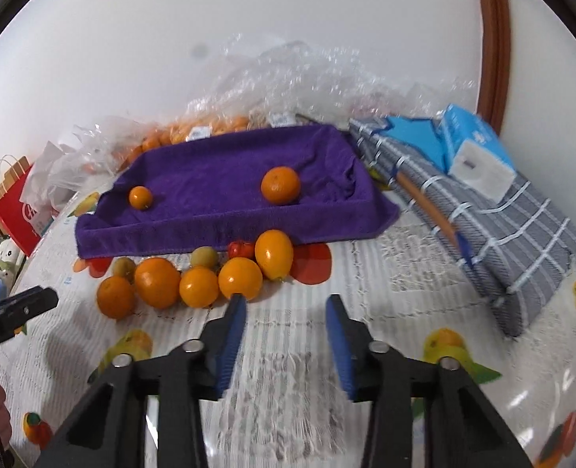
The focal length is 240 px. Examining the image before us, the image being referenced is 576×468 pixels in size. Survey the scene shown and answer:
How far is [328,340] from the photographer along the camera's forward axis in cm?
15.8

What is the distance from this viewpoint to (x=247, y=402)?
128mm

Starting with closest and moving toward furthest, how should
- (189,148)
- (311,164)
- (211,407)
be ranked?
(211,407)
(311,164)
(189,148)

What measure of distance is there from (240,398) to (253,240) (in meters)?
0.134

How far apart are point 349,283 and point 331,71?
1.334 feet

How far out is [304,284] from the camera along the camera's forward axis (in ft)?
0.638

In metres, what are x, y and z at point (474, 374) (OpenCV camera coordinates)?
(0.136, 0.100, 0.115)

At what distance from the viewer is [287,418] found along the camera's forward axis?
0.389 feet

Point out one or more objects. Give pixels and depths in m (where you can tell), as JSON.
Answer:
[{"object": "blue tissue box", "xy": [475, 148], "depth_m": 0.201}, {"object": "folded grey checked cloth", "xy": [499, 223]}, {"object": "purple towel tray", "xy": [210, 223], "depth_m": 0.209}, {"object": "small orange", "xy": [140, 198], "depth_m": 0.271}, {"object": "bigger orange", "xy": [280, 185], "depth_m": 0.245}, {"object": "red tomato", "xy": [241, 249], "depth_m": 0.200}]

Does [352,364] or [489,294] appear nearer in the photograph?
[352,364]

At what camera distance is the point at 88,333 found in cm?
16.3

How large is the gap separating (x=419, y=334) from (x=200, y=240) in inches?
7.97

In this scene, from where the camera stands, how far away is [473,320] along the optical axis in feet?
0.482

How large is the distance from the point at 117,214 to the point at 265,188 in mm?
210

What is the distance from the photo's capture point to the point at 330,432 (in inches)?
4.29

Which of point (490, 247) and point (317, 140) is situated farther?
point (317, 140)

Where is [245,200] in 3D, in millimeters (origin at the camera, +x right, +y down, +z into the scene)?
(-48, -38, 273)

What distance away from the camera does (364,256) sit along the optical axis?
8.17 inches
